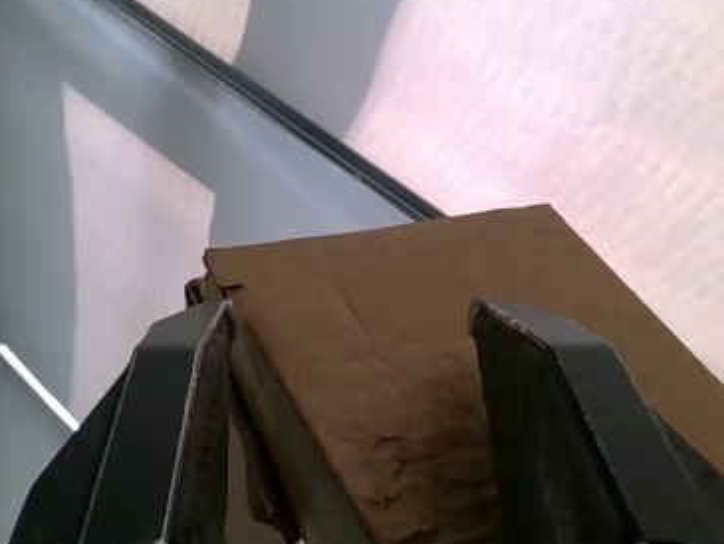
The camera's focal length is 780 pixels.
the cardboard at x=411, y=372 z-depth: 10.7cm
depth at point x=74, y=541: 6.1cm
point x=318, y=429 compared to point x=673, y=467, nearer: point x=673, y=467
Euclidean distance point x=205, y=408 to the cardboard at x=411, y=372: 3.9cm
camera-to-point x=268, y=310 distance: 11.1cm
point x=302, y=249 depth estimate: 12.4cm
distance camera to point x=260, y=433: 10.6cm
